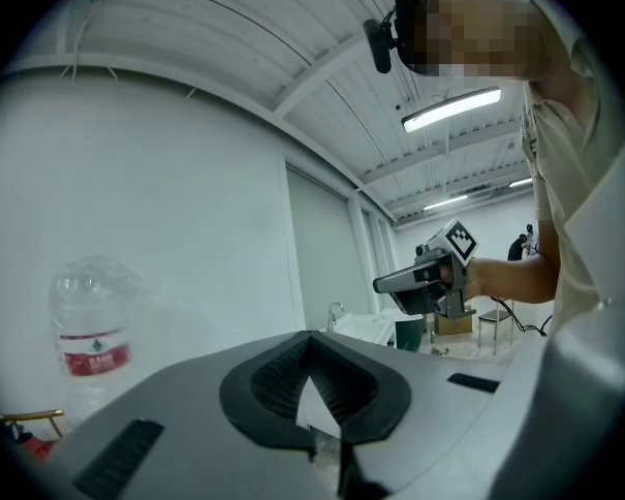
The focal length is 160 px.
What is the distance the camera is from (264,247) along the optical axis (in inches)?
40.97

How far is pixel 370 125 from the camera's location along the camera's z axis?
163.4cm

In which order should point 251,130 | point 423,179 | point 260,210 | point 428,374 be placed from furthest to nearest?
point 423,179
point 251,130
point 260,210
point 428,374

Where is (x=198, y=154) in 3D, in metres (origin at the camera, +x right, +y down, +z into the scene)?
(-0.750, -0.644, 0.799)

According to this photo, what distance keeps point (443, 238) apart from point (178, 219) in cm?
103.0

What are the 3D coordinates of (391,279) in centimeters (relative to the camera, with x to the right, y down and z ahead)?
(12.7, 4.7, 23.5)

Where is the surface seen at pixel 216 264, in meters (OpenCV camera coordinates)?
(-0.524, 0.082, 0.765)

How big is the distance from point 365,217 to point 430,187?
192.8cm

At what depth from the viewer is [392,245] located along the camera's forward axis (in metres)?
3.890

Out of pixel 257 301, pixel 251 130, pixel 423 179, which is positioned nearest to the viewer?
pixel 257 301

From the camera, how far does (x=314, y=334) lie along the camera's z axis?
102 mm

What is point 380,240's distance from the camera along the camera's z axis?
323.0cm

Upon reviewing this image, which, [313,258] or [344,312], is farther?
[344,312]

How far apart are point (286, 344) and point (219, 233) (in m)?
0.910

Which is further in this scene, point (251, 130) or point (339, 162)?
point (339, 162)

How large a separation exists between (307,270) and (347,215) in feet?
5.106

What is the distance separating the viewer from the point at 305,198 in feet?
6.061

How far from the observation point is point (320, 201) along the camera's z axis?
2.106m

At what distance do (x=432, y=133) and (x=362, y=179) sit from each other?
138.4 cm

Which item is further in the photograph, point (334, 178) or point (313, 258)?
point (334, 178)

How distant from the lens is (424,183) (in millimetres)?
3022

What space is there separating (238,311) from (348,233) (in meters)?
2.083

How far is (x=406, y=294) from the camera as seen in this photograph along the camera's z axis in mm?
256
